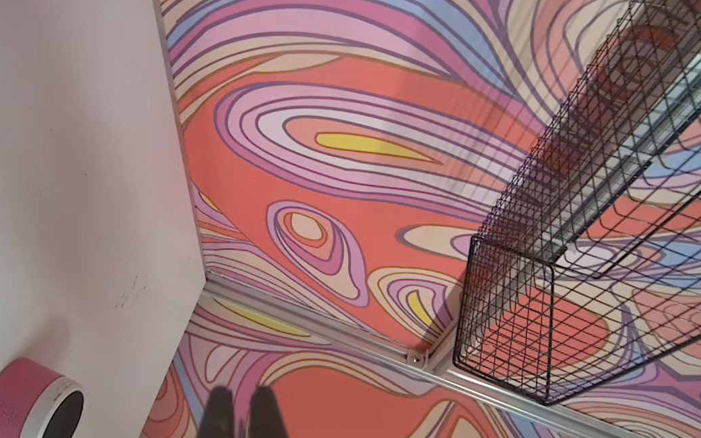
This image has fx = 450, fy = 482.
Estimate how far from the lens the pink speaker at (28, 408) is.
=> 314 millimetres
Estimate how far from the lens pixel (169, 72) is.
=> 486 millimetres
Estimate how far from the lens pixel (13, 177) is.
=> 274 millimetres
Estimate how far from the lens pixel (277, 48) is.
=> 467 millimetres
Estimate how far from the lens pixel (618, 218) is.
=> 546 millimetres
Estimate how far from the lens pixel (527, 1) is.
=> 403 millimetres
